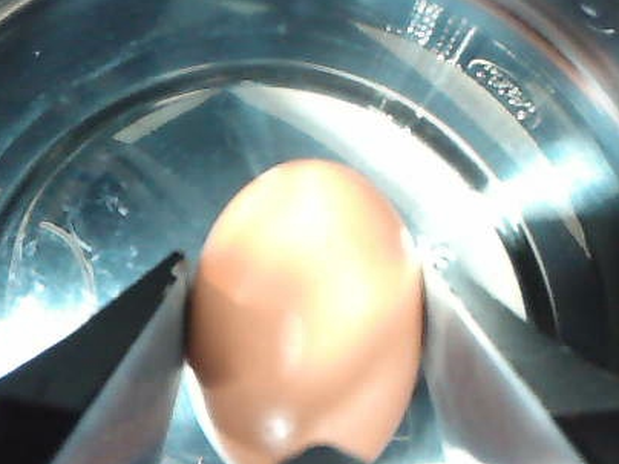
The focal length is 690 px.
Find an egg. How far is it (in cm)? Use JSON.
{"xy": [307, 297], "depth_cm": 11.3}
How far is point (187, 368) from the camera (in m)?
0.129
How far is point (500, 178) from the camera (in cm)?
15.5
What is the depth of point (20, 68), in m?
0.140
